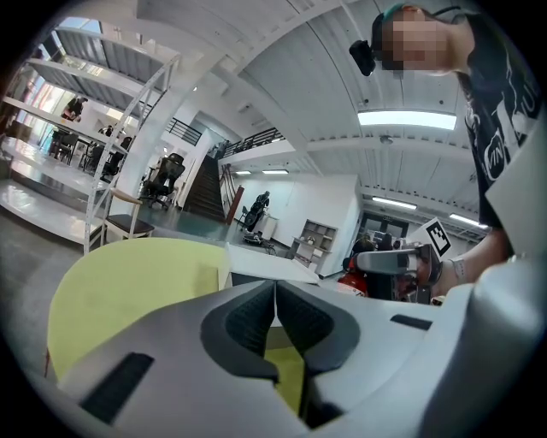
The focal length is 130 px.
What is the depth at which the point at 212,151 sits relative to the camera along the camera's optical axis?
6467mm

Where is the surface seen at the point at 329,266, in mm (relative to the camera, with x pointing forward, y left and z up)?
(2993, -1389, -1204)

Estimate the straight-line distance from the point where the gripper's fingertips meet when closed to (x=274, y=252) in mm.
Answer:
2886

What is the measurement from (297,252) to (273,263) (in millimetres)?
3207

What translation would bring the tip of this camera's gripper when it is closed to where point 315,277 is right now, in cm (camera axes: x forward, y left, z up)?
(22.0, -10.7, -11.0)

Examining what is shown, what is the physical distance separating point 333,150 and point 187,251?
319.6 centimetres

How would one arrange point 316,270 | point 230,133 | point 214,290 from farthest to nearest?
point 230,133, point 316,270, point 214,290

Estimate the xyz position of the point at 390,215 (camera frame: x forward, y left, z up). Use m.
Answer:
(3.708, -4.139, 0.123)

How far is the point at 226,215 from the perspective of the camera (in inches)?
169.34

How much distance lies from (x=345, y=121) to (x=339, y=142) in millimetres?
468

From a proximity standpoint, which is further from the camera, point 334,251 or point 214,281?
point 334,251

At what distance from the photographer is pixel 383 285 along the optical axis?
14.7 cm

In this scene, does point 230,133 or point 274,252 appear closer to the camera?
point 274,252

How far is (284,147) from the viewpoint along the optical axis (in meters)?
3.066

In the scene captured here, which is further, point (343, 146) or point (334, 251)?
point (334, 251)

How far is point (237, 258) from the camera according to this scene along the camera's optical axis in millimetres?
274

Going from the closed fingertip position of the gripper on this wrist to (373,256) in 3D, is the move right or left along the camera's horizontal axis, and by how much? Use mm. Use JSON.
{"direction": "right", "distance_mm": 127}

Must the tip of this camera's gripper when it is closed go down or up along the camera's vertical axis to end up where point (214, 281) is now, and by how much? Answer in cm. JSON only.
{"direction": "down", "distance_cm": 10.2}

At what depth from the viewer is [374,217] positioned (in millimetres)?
4293

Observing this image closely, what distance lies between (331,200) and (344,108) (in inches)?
87.85

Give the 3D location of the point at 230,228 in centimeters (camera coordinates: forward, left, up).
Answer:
(327.2, 114.2, -26.8)

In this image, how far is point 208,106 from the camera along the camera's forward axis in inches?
199.52

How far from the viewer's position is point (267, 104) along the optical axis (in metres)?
1.795

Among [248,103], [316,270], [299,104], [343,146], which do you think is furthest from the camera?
[248,103]

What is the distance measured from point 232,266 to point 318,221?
11.147ft

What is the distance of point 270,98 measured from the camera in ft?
5.713

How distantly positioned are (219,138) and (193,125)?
1622 mm
